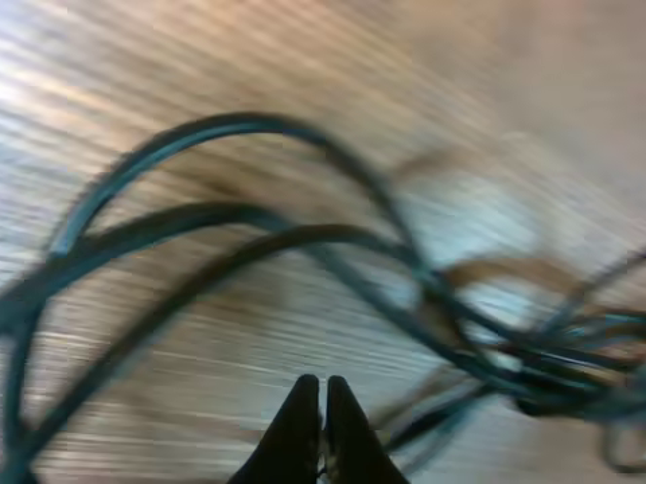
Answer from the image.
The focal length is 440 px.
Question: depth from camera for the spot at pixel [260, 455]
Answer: 2.4 in

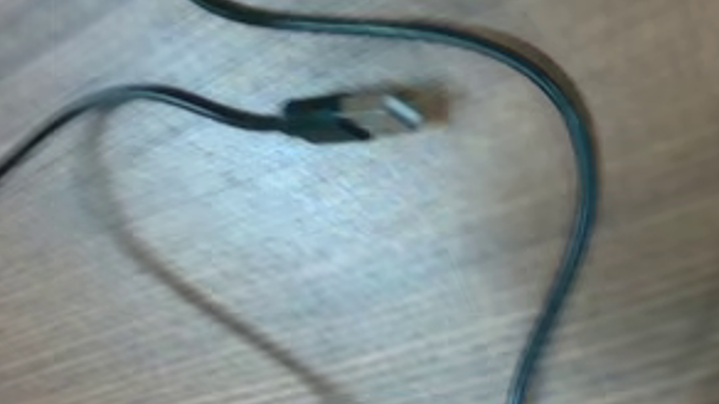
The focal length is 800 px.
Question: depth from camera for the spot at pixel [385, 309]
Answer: 7.5 in

